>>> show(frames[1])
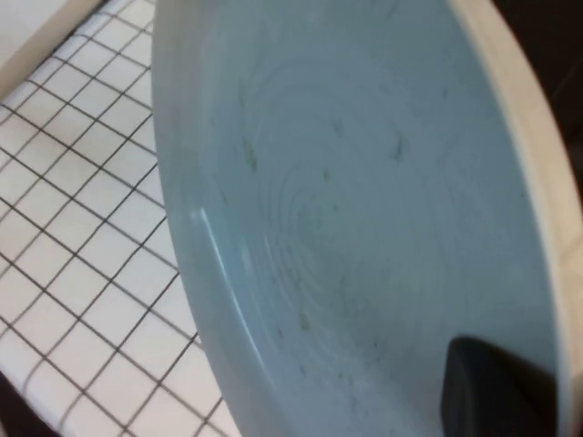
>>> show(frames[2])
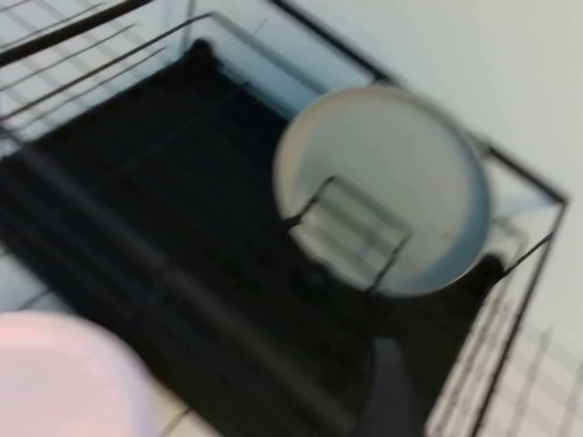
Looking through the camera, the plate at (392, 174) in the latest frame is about 51.2 centimeters away.
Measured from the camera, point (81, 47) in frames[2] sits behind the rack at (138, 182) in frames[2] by 7.9 centimeters.
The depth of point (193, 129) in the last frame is 55.8 centimeters.
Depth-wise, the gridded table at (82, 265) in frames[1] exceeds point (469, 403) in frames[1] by 40.1 centimeters.
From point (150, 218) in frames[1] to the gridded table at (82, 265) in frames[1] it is 7.2 centimeters.
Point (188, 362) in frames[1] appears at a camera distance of 42.8 centimeters.
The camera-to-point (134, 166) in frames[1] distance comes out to 52.9 centimeters.
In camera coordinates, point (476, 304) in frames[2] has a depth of 54.4 centimeters.
